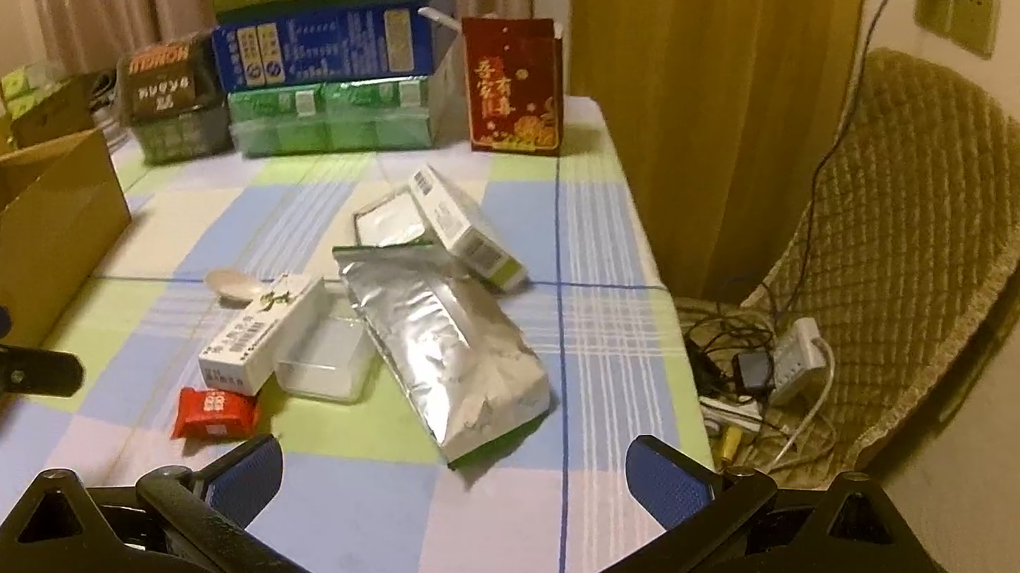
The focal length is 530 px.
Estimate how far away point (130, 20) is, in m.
1.339
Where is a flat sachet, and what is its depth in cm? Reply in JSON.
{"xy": [385, 220], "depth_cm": 44.5}
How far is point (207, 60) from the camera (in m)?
0.594
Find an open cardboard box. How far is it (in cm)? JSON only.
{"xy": [26, 242], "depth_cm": 37.3}
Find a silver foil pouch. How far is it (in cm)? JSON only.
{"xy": [448, 347], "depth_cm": 30.7}
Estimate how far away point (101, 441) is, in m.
0.318
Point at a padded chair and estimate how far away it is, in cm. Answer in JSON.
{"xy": [908, 263], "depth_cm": 48.9}
